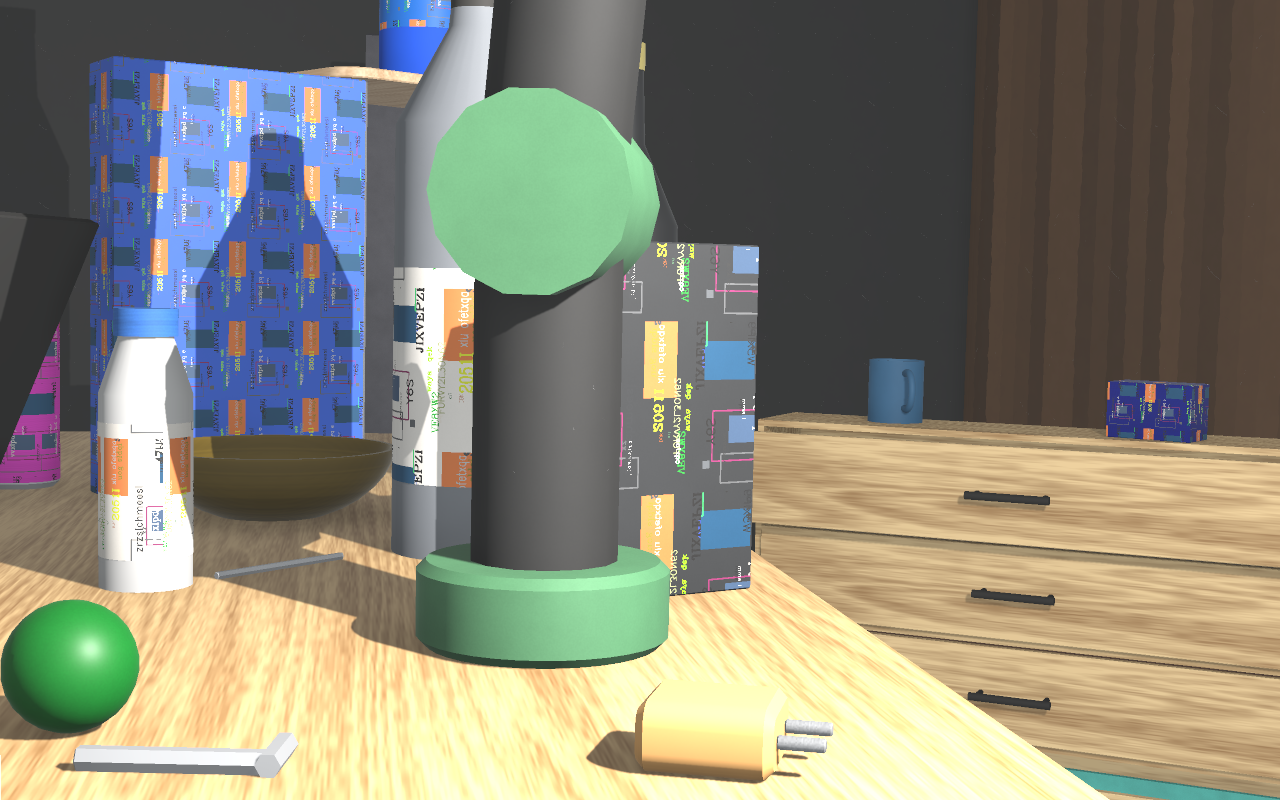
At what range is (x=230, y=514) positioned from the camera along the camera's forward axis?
987mm

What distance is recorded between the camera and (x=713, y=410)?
79.0cm

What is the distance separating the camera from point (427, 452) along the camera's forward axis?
0.87 m

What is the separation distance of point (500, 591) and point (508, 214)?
0.14 metres

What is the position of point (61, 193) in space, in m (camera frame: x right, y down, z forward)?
(-1.340, -0.478, 3.798)

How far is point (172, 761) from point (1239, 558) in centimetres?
179.8

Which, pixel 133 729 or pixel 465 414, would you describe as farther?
pixel 465 414

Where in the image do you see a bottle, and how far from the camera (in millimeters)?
(145,457), 763 millimeters

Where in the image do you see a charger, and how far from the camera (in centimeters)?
(720,730), 49.1 centimeters

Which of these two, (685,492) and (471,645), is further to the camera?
(685,492)

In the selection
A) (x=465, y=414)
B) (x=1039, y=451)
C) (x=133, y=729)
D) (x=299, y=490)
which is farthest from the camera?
(x=1039, y=451)

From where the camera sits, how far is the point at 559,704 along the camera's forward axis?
0.58m

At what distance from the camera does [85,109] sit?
3.80 metres

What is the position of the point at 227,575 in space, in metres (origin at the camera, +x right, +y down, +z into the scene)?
(-0.203, 0.086, 0.808)

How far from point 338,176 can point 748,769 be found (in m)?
0.75

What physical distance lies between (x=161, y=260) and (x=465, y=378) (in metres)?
0.32

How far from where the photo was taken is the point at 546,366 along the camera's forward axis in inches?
25.31

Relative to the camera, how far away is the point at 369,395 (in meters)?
3.43

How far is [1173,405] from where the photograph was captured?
2.16 metres
